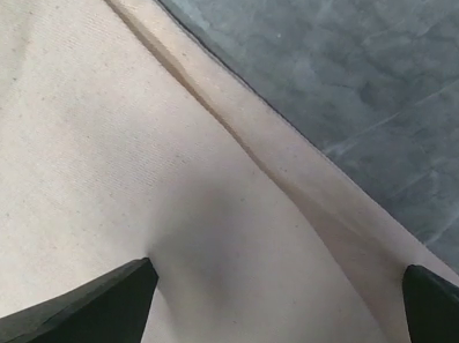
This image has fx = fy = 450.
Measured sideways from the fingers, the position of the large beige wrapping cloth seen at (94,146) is 2.3 in left.
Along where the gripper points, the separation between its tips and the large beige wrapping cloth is 1.1 in.
